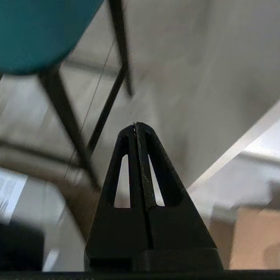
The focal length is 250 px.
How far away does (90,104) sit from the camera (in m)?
0.921

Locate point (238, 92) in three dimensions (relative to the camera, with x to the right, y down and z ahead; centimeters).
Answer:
(14.7, -7.1, 39.4)

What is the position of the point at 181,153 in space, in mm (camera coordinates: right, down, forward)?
(136, 46, 863)

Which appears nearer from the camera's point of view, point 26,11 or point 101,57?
point 26,11

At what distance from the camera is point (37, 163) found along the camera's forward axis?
819 millimetres

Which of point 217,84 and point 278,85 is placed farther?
point 217,84

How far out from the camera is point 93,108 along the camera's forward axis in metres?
0.915

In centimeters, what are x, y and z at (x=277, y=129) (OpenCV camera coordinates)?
(20.1, -1.6, 38.9)

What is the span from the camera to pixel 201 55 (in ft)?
3.409

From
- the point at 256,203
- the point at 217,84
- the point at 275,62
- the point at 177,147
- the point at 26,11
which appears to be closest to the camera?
the point at 26,11

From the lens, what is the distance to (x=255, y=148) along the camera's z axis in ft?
1.239

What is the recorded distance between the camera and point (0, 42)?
25.2 centimetres

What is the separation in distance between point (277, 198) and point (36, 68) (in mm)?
677

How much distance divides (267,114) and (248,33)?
0.191 m

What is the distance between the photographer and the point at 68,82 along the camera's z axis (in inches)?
37.72

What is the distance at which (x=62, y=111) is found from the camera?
464 mm

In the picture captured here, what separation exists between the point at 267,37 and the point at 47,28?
0.263 m

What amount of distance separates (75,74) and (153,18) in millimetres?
439

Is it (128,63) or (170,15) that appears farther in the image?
(170,15)

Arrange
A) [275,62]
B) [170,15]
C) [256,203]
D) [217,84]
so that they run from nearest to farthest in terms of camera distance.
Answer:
[275,62] < [217,84] < [256,203] < [170,15]

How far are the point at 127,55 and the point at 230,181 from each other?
453 mm

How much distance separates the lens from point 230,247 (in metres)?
0.759

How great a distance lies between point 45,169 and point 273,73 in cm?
71.9
